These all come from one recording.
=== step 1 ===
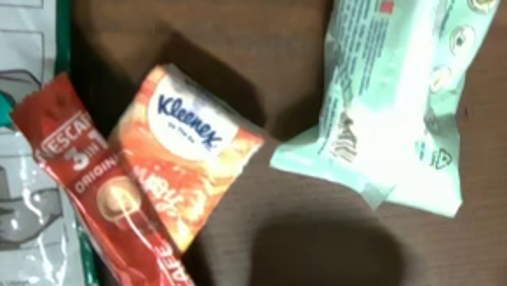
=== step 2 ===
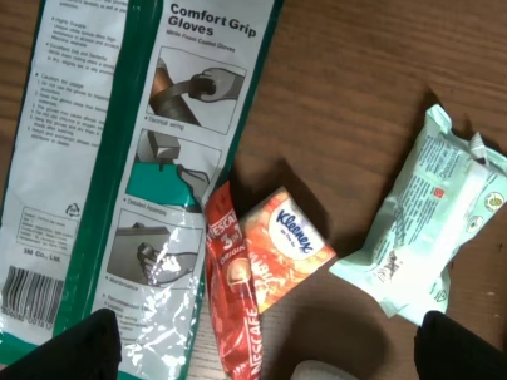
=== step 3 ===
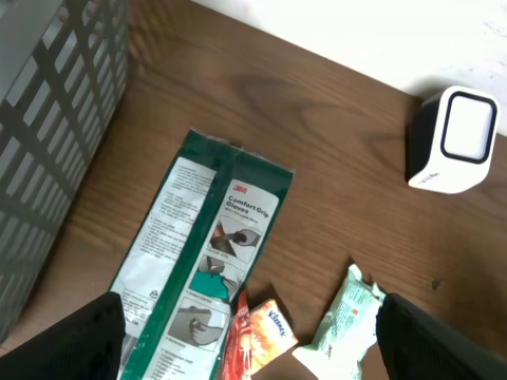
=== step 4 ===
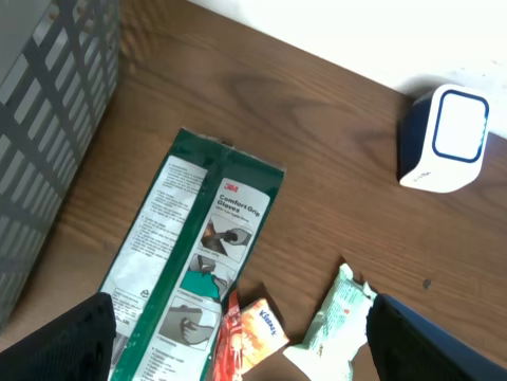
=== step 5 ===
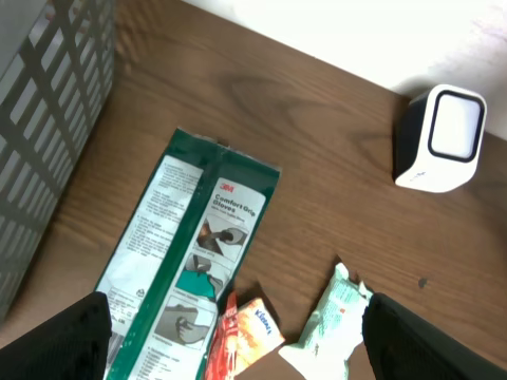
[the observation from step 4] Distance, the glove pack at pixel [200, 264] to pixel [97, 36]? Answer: 230 millimetres or so.
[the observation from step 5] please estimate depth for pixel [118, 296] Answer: The camera is 344 millimetres from pixel [118, 296].
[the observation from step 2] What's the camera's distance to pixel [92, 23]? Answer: It's 238 millimetres away.
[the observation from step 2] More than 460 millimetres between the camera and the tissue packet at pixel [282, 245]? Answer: No
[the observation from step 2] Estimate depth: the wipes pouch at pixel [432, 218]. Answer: Somewhere near 241 millimetres.
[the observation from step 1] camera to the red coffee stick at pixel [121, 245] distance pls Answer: The red coffee stick at pixel [121, 245] sits about 232 millimetres away.
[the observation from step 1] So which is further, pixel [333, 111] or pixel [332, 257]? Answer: My answer is pixel [332, 257].
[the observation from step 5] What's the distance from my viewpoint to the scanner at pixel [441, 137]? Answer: Depth: 440 millimetres.
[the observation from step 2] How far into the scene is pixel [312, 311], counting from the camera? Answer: 282 millimetres.
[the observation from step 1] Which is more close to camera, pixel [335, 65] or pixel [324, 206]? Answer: That would be pixel [335, 65].
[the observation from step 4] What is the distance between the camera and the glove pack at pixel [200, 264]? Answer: Its depth is about 361 millimetres.
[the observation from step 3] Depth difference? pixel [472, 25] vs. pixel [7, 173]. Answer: 223 millimetres.
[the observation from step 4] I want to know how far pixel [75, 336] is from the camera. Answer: 74 millimetres or so.
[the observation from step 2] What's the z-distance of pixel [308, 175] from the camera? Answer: Estimated at 270 millimetres.
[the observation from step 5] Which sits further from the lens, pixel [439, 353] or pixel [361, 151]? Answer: The farther one is pixel [361, 151].
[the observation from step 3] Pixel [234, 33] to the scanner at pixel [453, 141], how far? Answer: It comes to 326 millimetres.
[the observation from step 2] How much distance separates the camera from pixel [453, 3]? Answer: 263 millimetres, roughly.
